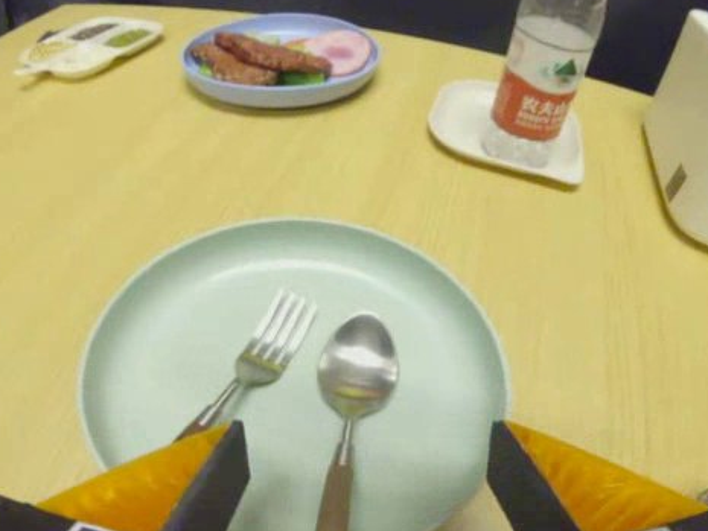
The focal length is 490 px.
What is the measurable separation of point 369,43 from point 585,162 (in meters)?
0.267

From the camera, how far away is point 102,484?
10.1cm

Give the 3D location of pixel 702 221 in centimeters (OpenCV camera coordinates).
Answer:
(27.3, -3.2, 31.4)

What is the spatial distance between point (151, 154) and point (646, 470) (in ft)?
1.395

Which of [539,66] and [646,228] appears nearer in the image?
[539,66]

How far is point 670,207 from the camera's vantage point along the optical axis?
33.9 cm

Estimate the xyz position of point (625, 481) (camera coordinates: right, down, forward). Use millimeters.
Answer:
(67, 66, 99)

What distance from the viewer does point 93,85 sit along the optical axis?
43.7 centimetres

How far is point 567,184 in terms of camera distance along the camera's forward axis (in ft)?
1.217

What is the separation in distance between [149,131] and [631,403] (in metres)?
0.428

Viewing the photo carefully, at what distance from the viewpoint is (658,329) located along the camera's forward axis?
0.276 m

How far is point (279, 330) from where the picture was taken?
259mm

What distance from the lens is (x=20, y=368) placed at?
0.230m

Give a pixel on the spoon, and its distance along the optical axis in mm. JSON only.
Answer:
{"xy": [349, 449], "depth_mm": 213}

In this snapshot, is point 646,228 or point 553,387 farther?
point 646,228

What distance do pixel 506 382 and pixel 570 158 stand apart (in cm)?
26.3

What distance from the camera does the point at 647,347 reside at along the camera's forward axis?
0.266 m

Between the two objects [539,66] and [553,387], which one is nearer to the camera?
[553,387]
